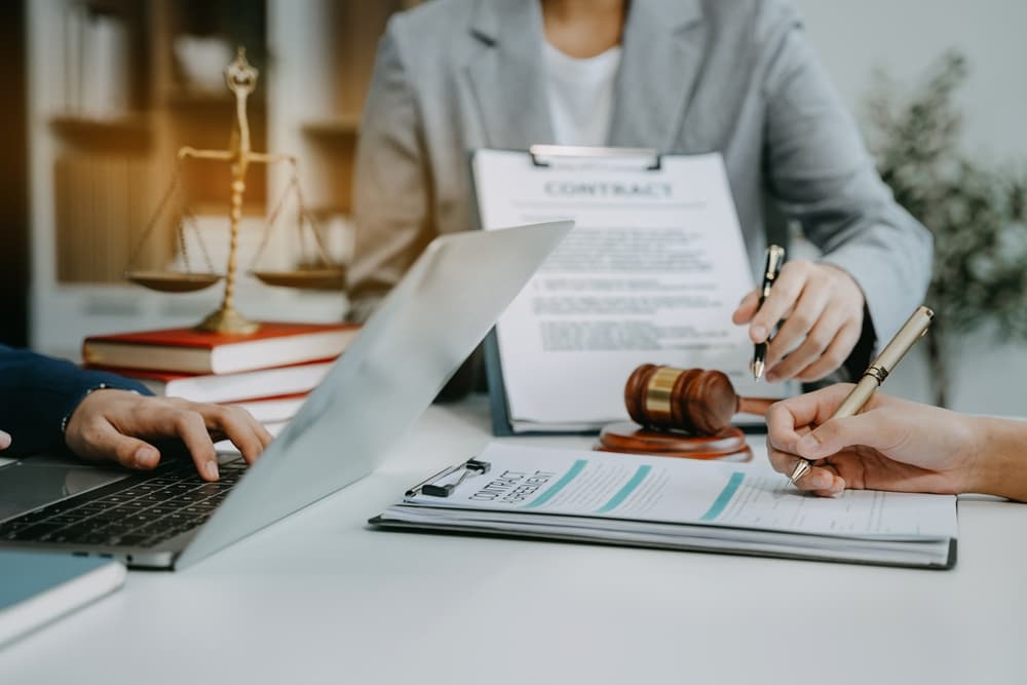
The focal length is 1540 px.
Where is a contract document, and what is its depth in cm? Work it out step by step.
Location: (675, 508)
Edges: (371, 521), (954, 529)
Span in pixels = √((954 - 371)² + (529 - 521)²) = 583 px
Physical span ≈ 30.1 cm
Depth = focal length × physical span / span in pixels = 1540 × 30.1 / 583 = 79.5 cm
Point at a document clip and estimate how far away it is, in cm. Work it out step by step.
Location: (595, 156)
Edges: (528, 153), (659, 158)
Span in pixels = √((659 - 528)² + (158 - 153)²) = 131 px
Physical span ≈ 10.2 cm
Depth = focal length × physical span / span in pixels = 1540 × 10.2 / 131 = 119.9 cm
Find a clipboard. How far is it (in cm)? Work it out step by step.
Location: (617, 192)
Edges: (506, 434), (640, 149)
Span in pixels = √((640 - 506)² + (434 - 149)²) = 315 px
Physical span ≈ 24.1 cm
Depth = focal length × physical span / span in pixels = 1540 × 24.1 / 315 = 117.8 cm
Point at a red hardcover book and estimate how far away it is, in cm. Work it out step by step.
Location: (218, 347)
Edges: (82, 353), (355, 335)
Span in pixels = √((355 - 82)² + (353 - 335)²) = 274 px
Physical span ≈ 19.3 cm
Depth = focal length × physical span / span in pixels = 1540 × 19.3 / 274 = 108.5 cm
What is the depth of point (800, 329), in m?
1.010
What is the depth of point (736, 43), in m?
1.374
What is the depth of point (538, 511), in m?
0.783
